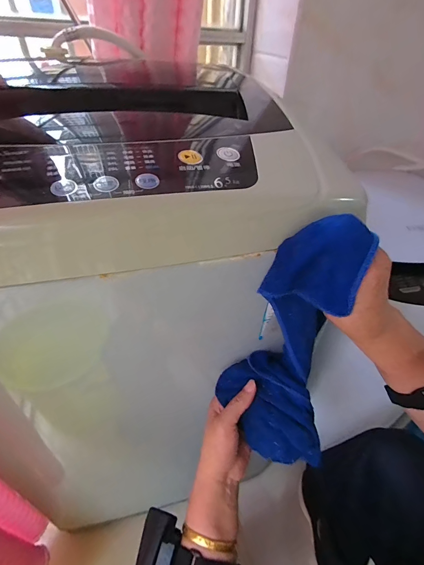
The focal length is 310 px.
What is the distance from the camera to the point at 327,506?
591 millimetres

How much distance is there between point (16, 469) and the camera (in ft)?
1.647

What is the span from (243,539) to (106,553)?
0.317 m

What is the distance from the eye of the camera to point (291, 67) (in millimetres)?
644

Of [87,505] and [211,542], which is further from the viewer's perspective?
[87,505]

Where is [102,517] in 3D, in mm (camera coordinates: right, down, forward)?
(-248, 531, 690)

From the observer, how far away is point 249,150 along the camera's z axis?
0.318 metres

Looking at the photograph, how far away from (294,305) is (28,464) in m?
0.530

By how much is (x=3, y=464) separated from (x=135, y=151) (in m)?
0.513

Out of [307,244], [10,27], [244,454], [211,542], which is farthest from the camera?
[10,27]

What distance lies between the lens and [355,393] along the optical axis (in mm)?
635

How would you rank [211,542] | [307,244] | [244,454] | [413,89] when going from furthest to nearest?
[413,89]
[244,454]
[211,542]
[307,244]

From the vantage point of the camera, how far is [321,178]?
31.5 cm

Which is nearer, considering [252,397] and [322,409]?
[252,397]

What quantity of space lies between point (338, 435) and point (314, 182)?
1.864 ft

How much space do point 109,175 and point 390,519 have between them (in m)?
0.602

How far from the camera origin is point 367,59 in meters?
0.742

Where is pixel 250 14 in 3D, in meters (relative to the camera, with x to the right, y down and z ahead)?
(0.093, -0.644, 0.733)

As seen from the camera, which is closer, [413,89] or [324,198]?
[324,198]

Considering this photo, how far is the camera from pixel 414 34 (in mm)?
697

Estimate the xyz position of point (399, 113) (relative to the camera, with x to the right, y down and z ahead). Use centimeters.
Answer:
(48.7, -43.9, 79.1)

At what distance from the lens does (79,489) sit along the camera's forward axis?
693 millimetres

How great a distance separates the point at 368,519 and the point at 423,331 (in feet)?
1.302
